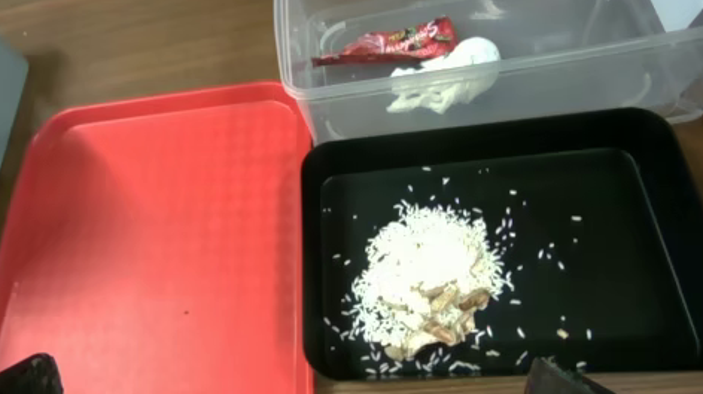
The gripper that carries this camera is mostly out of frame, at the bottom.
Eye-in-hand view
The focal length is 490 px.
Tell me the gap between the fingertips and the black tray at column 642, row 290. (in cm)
34.3 cm
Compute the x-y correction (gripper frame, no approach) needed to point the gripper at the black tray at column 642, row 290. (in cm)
right by 24.3 cm; down by 12.3 cm
